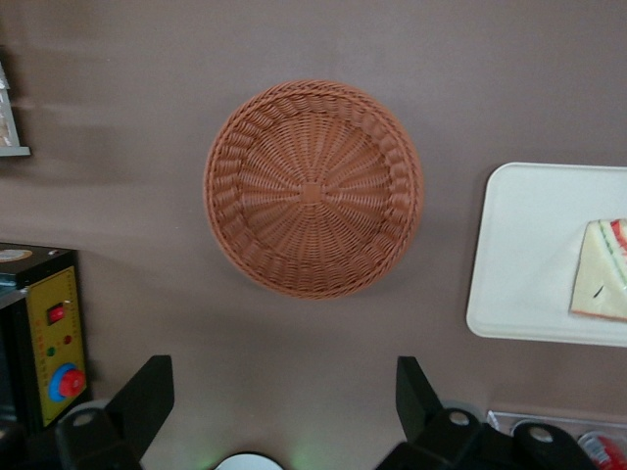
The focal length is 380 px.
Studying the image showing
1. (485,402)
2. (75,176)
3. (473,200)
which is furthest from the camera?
(485,402)

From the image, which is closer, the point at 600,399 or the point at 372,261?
the point at 372,261

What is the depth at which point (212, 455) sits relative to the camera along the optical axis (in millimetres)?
697

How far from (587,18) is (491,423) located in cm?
60.0

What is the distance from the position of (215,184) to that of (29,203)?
1.077 ft

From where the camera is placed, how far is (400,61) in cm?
50.3

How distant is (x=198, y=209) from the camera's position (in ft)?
1.896

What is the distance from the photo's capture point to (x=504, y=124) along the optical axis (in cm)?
51.2

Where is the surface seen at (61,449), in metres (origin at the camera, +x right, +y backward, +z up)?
(-0.063, -0.093, -0.052)

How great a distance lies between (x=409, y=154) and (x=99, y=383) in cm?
65.4

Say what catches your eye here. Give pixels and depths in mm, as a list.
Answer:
- sandwich (602,284): 556 mm

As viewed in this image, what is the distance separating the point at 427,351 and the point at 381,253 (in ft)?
0.643

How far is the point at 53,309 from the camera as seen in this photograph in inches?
22.37

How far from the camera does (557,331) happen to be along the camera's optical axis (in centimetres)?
58.0

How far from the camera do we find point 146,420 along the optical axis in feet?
0.410

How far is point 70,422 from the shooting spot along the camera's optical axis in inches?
4.02

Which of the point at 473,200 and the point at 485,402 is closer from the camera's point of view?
the point at 473,200

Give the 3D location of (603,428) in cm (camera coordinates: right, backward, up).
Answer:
(46.4, -61.1, -30.4)
